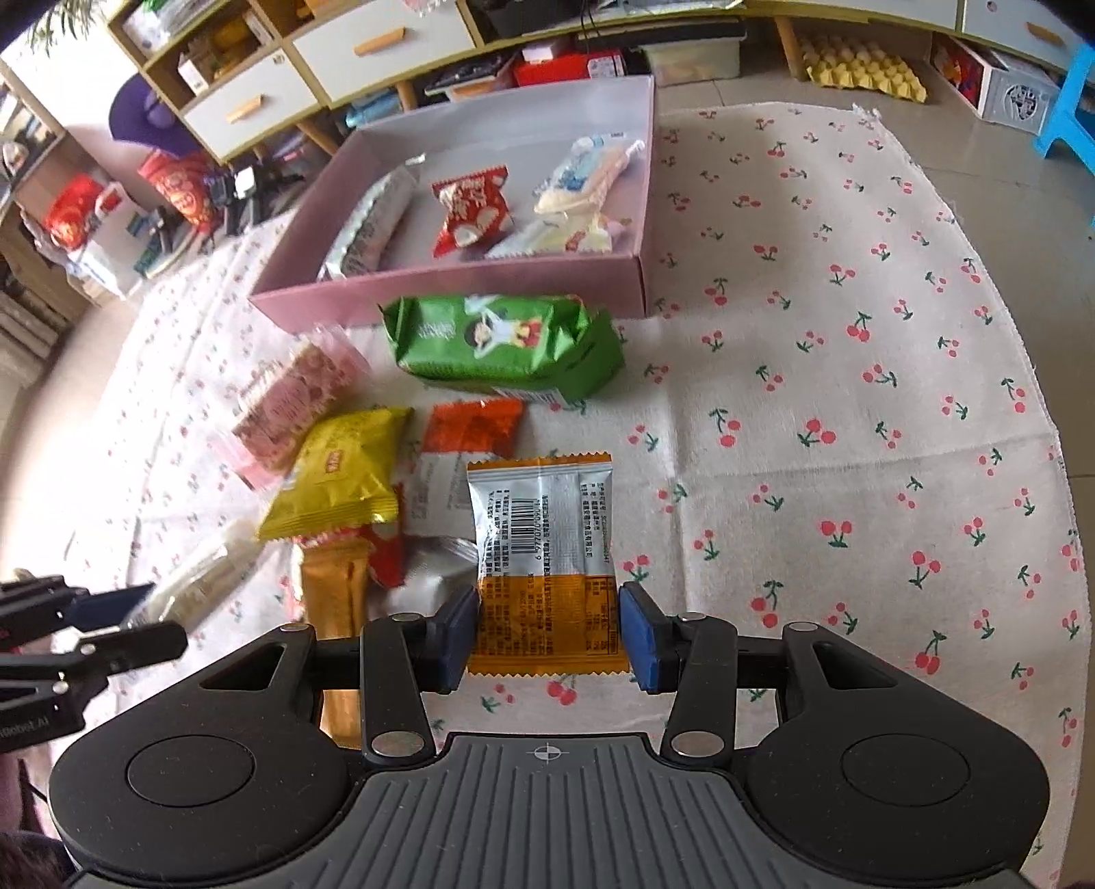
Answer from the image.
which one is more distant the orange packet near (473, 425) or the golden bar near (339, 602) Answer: The orange packet.
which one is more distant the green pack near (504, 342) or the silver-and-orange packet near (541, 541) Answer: The green pack.
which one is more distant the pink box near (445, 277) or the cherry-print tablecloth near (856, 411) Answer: The pink box.
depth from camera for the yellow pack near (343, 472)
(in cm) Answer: 21.4 centimeters.
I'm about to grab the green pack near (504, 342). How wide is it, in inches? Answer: 1.5 inches.
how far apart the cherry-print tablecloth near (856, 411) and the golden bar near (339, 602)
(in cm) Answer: 23.7 centimeters.
